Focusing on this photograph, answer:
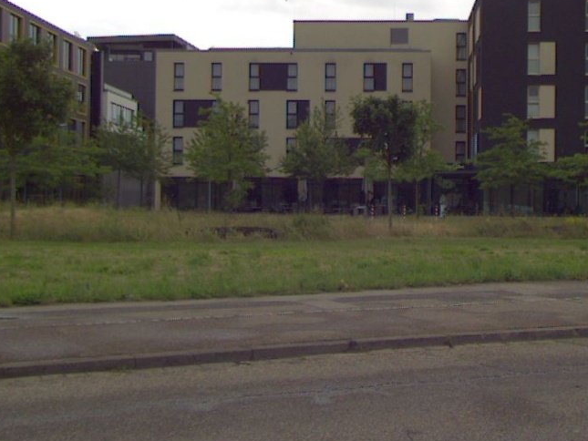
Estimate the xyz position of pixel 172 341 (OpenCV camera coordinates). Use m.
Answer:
(-0.99, 0.95, 7.54)

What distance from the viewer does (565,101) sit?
6283cm

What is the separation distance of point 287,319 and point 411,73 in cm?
6695

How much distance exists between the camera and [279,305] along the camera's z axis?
965 centimetres

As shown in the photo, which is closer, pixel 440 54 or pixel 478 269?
pixel 478 269

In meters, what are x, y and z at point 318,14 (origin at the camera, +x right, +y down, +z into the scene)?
(2.26, -17.28, 77.47)

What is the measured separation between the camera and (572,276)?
12846 mm

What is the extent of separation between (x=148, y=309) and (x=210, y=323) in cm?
111

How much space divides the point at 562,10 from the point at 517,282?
5515 centimetres

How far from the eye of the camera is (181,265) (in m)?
14.1

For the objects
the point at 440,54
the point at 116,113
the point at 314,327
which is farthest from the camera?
the point at 440,54

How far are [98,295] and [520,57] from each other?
57.0 meters

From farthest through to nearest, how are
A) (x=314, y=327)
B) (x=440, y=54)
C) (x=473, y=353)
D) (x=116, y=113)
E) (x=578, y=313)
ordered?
(x=440, y=54), (x=116, y=113), (x=578, y=313), (x=314, y=327), (x=473, y=353)

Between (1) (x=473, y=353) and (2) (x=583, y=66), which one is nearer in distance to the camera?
(1) (x=473, y=353)

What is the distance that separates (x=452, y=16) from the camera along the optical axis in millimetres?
76095

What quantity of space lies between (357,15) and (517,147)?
24.5 meters

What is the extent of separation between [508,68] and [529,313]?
5679cm

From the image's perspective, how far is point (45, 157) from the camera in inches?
1787

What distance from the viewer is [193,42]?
7556cm

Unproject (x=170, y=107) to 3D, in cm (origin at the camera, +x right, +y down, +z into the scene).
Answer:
(-1031, -915, 7625)

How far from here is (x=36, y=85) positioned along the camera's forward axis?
24.7m

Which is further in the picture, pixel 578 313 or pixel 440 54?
pixel 440 54

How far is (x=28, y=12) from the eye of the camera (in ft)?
248
